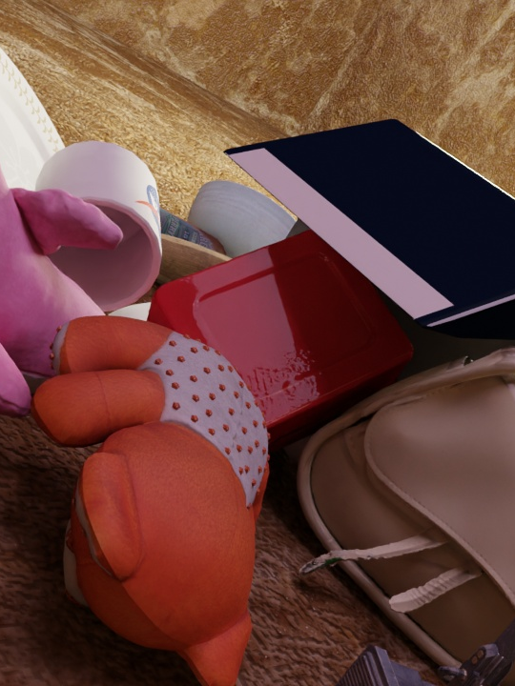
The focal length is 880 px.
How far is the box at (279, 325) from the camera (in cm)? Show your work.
Opposite edges: (148, 317), (411, 355)
Real size ≈ 19.0 cm
Size in pixels = √((411 - 148)² + (355 - 317)²) = 266 px
Distance = focal length × real size / size in pixels = 880 × 19.0 / 266 = 62.9 cm
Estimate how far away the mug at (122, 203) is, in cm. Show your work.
Opposite edges: (103, 141), (103, 311)
Real size ≈ 12.3 cm
Size in pixels = 311 - 141 = 170 px
Distance = focal length × real size / size in pixels = 880 × 12.3 / 170 = 63.7 cm
